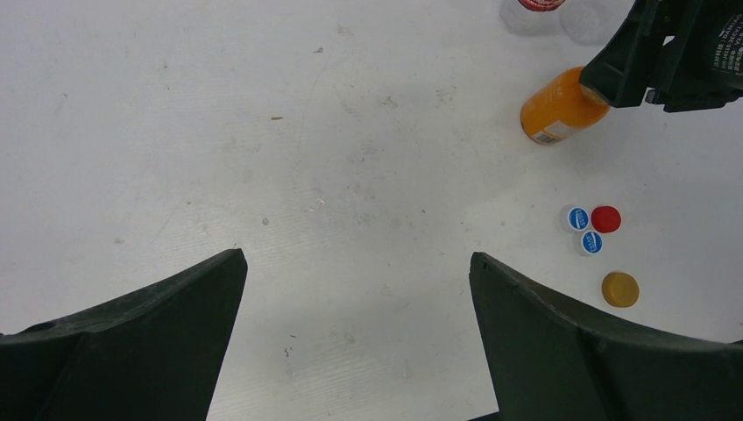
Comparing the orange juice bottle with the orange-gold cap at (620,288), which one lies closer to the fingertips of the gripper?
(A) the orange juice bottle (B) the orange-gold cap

(A)

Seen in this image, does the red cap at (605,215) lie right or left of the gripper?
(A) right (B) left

(A)

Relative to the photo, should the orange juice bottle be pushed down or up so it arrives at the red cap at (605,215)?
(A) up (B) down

(B)

